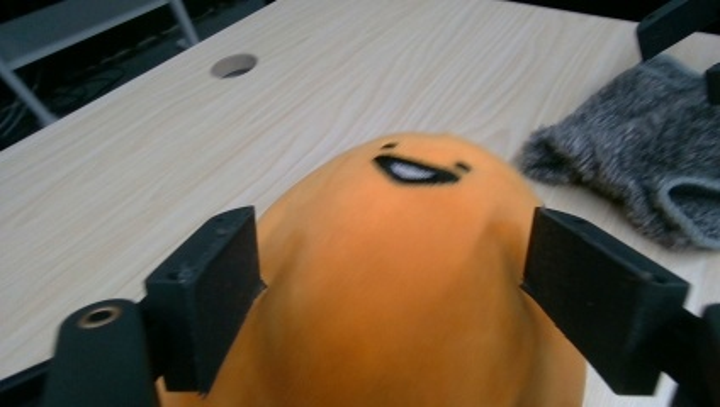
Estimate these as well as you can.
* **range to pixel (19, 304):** 22 cm
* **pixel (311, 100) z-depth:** 33 cm
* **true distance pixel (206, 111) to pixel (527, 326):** 33 cm
